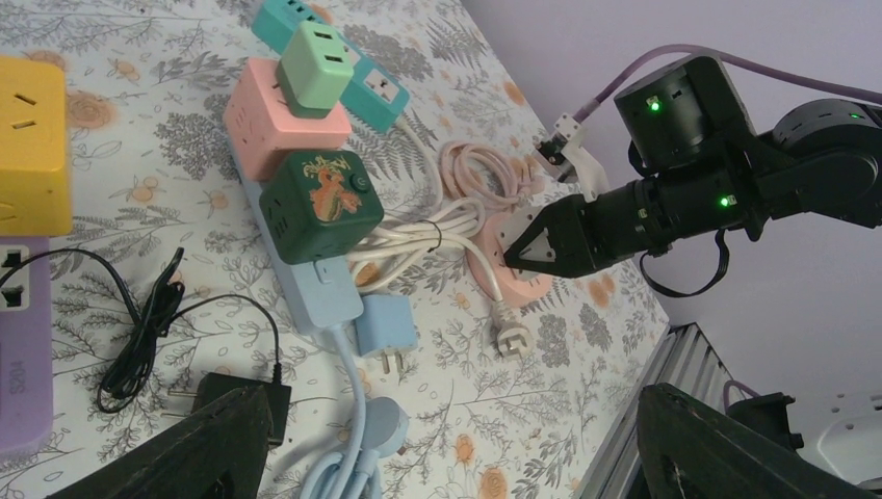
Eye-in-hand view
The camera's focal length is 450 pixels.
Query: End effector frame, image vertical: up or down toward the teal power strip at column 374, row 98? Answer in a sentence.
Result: The answer is up.
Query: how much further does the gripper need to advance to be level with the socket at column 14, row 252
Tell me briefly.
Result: About 0.120 metres, forward only.
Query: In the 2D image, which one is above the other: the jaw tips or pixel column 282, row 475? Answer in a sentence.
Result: In the 2D image, the jaw tips are above pixel column 282, row 475.
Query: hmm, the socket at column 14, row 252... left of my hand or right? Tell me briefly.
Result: From what I can see, left.
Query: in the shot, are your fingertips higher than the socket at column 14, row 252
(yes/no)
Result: No.
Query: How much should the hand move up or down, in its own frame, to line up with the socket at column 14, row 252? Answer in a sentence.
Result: The up/down offset of the socket at column 14, row 252 from the tool axis, in the tool frame, is 0.021 metres down.
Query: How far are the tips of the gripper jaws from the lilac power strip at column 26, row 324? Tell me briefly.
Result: About 0.224 metres straight-line.
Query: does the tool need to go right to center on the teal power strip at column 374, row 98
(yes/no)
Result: no
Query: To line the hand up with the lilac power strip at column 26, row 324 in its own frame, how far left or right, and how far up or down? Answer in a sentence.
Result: It's 0.196 metres left and 0.048 metres down in the gripper's frame.
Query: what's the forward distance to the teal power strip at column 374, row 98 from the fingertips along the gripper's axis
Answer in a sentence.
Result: I'd say 0.373 metres.
